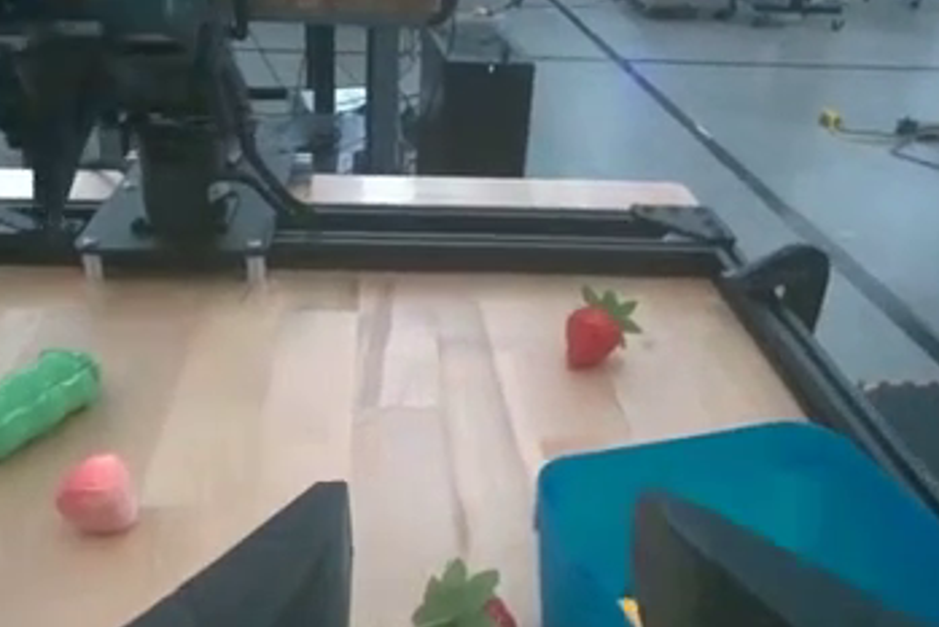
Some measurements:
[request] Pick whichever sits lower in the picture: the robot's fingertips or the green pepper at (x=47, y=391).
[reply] The robot's fingertips.
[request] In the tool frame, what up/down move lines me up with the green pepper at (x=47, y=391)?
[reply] Down by 8.8 centimetres.
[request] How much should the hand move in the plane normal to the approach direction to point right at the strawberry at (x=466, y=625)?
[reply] Right by 1.0 centimetres, then down by 12.6 centimetres.
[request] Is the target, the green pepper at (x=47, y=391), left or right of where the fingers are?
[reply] Left.
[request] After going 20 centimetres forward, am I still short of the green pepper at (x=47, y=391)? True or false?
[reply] True.
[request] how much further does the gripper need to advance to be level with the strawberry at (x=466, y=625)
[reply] ~16.5 centimetres.
